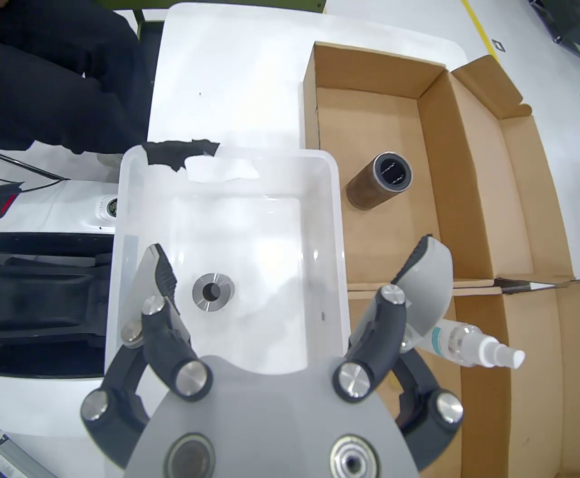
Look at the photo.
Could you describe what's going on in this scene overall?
A two-fingered gripper is poised over a white plastic bin that holds a small round metal part with a hole in it. To the right are open cardboard boxes, one with a dark brown cylinder in it and another with a clear bottle. Someone in dark clothing is partly visible at the upper left.

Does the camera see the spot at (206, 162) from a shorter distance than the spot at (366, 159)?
yes

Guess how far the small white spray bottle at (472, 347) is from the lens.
17.8 centimeters

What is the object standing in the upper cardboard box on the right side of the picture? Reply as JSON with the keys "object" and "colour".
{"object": "cylinder with a black top", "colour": "dark brown"}

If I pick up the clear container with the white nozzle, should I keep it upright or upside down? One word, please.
Upright

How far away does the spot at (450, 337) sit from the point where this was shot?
20.0 centimeters

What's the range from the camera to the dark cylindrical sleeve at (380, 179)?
24.1 centimeters

